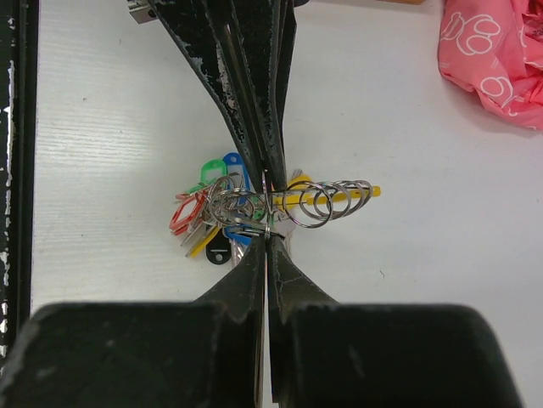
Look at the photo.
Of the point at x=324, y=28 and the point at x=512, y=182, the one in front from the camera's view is the point at x=324, y=28.
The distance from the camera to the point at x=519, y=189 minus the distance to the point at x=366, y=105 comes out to 0.06 m.
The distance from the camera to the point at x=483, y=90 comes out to 0.35 m.
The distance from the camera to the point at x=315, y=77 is 0.33 m.
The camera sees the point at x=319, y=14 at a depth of 0.34 m.
